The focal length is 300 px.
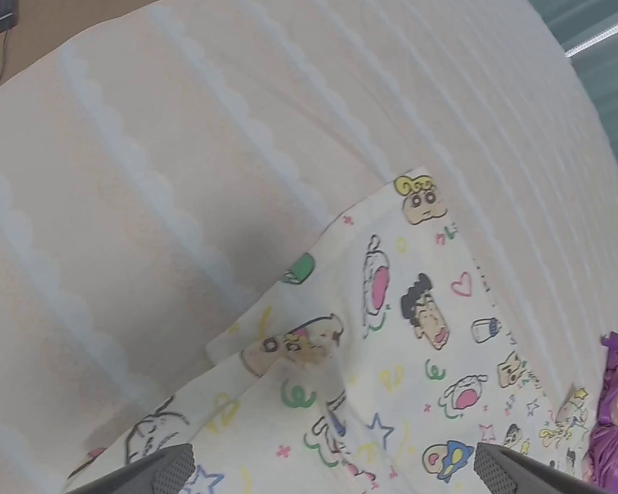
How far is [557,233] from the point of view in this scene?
0.36m

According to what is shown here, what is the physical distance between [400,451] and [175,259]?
0.671ft

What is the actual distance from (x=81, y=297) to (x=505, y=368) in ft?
1.16

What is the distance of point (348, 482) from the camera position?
0.14 meters

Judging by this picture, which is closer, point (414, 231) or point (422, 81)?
point (414, 231)

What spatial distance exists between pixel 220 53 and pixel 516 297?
1.192 ft

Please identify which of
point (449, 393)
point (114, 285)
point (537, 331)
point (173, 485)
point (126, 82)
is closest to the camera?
point (173, 485)

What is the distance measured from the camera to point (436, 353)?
8.62 inches

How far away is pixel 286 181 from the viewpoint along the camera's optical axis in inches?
7.96

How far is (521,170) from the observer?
0.35 metres

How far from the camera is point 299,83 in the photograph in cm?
22.9

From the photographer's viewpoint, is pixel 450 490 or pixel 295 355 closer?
pixel 295 355

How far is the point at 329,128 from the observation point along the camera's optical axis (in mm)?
228

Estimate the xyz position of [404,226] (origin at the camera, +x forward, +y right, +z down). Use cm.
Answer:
(23.1, 7.5, -1.8)

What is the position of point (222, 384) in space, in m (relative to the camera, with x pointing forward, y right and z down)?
(0.136, -0.044, 0.067)

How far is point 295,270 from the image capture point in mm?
184

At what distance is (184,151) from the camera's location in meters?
0.18

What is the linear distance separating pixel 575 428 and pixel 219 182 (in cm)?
59.1

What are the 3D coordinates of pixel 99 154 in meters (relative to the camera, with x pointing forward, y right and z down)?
(0.159, -0.123, -0.059)

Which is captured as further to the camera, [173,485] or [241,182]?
[241,182]

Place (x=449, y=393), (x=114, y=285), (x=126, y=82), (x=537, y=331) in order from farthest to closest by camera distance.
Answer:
(x=537, y=331)
(x=449, y=393)
(x=126, y=82)
(x=114, y=285)

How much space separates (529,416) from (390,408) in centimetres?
22.8

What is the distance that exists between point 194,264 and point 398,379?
161 mm
